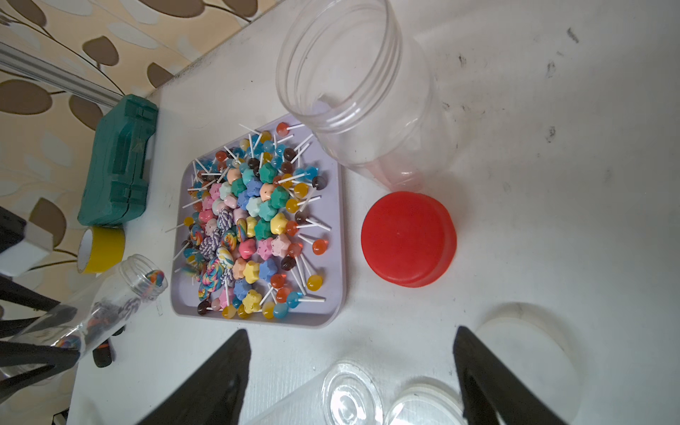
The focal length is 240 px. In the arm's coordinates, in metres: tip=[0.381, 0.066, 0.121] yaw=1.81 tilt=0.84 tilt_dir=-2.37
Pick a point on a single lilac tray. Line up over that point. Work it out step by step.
Single lilac tray: at (258, 319)
Where the gripper would land: (416, 307)
Gap right in the picture: about -0.171 m
Gap up in the picture: about -0.024 m
Picture right, in the arm's axes = (cos(yaw), sin(yaw)) = (cos(1.81), sin(1.81)) = (-0.237, 0.972)
Picture up, in the arm's axes = (-sin(yaw), cos(yaw)) = (-0.972, -0.237)
Move = gap right * picture right + gap up * picture up = -0.171 * (-0.237, 0.972) + (-0.024) * (-0.972, -0.237) = (0.064, -0.161) m
Goal = tip + move = (0.381, 0.066) + (0.064, -0.161) = (0.445, -0.095) m
Distance to move = sqrt(0.064^2 + (-0.161)^2) = 0.173 m
Lined up before moving (within 0.02 m)? 0.173 >= 0.02, so no
